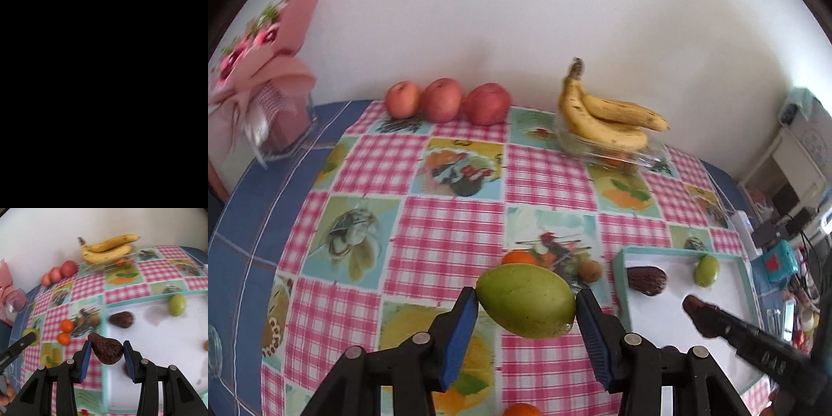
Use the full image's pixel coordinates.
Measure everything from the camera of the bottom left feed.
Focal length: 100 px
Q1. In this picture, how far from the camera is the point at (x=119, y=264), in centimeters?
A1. About 31.2 centimeters.

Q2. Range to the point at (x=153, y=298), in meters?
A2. About 0.200 meters.

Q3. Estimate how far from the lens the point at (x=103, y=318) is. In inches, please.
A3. About 8.3 inches.

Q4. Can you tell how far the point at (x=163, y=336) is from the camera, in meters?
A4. About 0.172 meters.

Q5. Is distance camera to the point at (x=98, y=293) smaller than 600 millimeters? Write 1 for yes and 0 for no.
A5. 1

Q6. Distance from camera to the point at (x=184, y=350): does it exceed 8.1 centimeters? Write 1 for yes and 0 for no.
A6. 1

